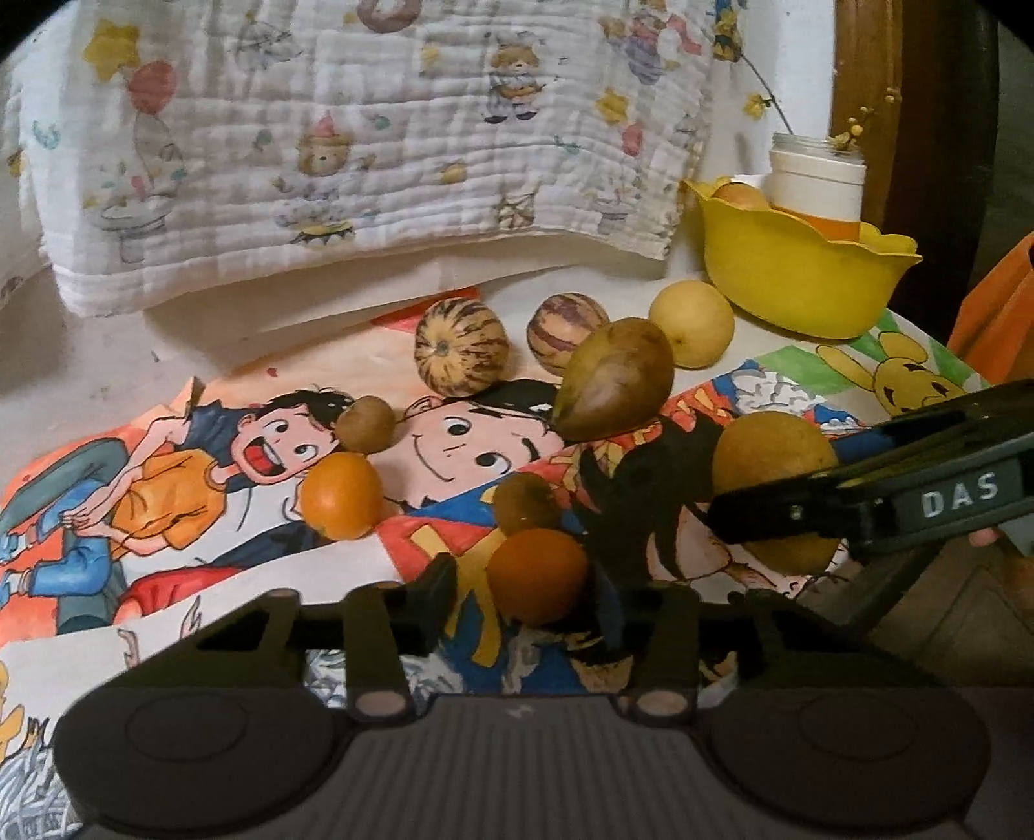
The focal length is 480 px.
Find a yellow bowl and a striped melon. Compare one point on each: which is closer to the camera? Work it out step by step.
Yellow bowl: at (809, 284), depth: about 28.7 cm
Striped melon: at (461, 348), depth: about 23.4 cm
Compare the depths: 23.4 < 28.7
Closer: striped melon
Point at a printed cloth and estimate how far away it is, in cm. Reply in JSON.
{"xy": [195, 147], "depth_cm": 14.3}
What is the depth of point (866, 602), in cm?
13.9
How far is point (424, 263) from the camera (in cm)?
27.7
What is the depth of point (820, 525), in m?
0.109
